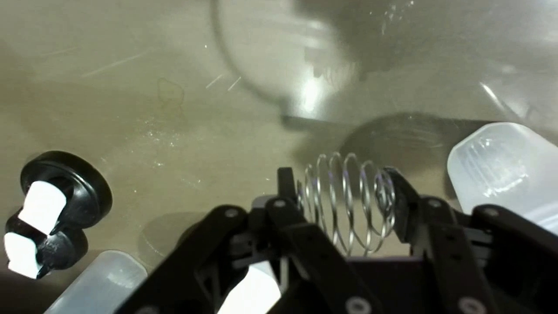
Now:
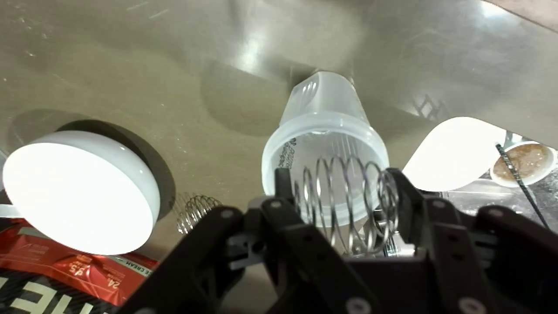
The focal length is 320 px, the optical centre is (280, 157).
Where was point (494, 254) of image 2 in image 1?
on the gripper
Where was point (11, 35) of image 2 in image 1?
[141, 150]
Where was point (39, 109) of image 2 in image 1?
[168, 214]
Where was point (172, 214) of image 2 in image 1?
hidden
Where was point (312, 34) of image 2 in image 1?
[475, 84]
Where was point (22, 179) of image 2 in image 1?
hidden
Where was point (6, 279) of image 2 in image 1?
out of view
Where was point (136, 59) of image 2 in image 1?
[264, 150]
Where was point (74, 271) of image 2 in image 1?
out of view
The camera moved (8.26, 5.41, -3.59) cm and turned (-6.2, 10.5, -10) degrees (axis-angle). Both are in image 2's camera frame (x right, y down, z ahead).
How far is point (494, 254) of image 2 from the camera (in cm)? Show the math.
Same point in image 1: it moves with the camera, so can't triangulate
Estimated depth ~ 11.6 cm
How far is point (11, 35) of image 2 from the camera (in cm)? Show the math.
Same point in image 1: (141, 150)
Lens distortion: small
Without the rotation = (141, 150) rotated by (6.2, -10.5, 10) degrees = (69, 80)
Shift in x = 69 - 11 = 58 px
Pixels from centre = 69 - 280 = -211 px
Depth = (focal length * move right - pixels from centre * move ahead) / shift = (320 * 8.26 - (-211) * (-3.59)) / 58 = (2643.2 - 757.49) / 58 = 1885.71 / 58 = 32.5 cm
